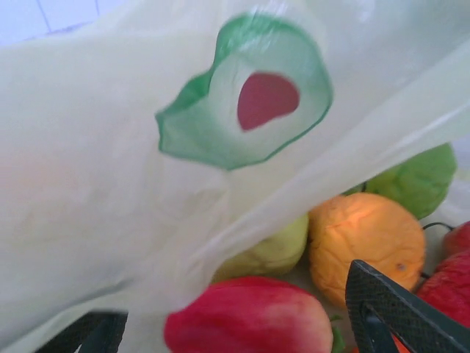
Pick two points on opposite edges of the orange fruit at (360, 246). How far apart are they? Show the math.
Real size: about 6.4 cm
Edge pixels: (309, 261), (422, 229)
Size in pixels = sqrt((422 - 309)^2 + (261 - 229)^2) = 117 px
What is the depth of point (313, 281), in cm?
16.0
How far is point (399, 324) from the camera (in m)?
0.065
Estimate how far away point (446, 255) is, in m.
0.193
